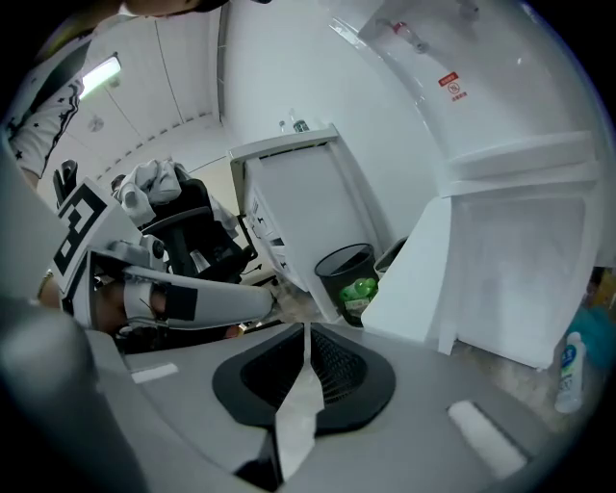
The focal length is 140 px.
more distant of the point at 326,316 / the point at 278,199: point at 326,316
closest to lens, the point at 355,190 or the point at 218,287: point at 218,287
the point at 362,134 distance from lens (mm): 471
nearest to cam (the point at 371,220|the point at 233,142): point at 371,220
